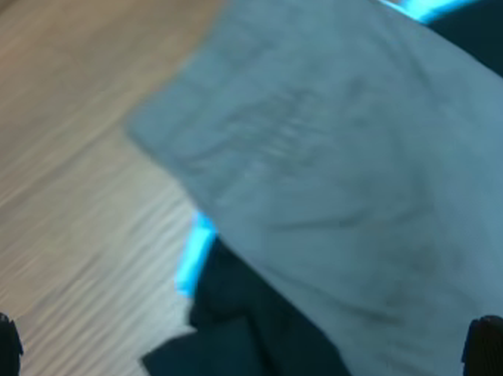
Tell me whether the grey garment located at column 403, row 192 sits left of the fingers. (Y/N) N
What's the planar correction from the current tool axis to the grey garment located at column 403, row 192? Right 13.3 cm; down 11.3 cm.
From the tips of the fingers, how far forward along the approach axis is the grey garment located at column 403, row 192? About 28.0 cm.
